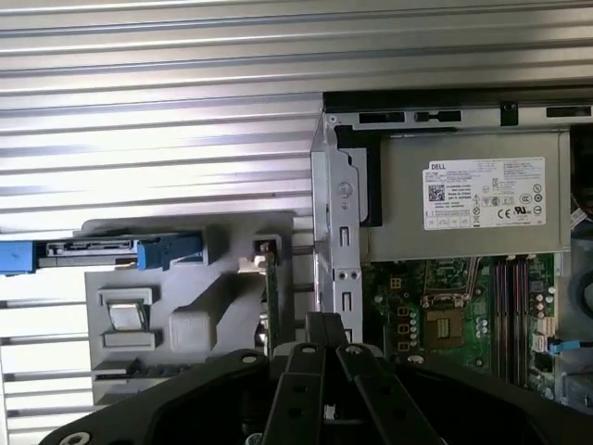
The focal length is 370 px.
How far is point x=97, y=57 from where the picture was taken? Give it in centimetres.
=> 37.1 centimetres
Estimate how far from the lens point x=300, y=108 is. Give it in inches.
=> 14.8 inches
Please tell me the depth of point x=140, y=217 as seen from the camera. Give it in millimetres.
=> 380 millimetres
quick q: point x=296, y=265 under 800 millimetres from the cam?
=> yes
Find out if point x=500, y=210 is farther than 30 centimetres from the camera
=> no
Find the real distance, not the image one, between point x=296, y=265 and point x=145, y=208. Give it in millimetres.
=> 167 millimetres
